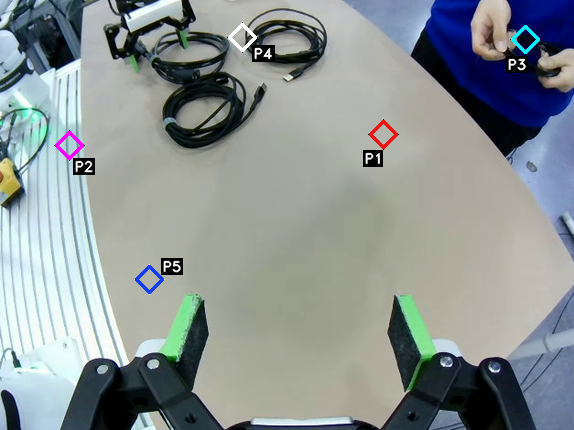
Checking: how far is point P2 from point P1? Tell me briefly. Around 0.671 meters.
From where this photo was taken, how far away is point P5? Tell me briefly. Around 0.357 meters.
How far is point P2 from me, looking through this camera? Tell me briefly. 0.641 meters, roughly.
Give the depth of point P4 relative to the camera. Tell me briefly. Point P4 sits about 0.569 meters away.
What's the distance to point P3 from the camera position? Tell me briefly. Point P3 sits about 0.400 meters away.
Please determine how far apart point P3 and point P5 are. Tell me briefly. They're about 0.679 meters apart.
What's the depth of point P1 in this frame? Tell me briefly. The camera is 0.457 meters from point P1.
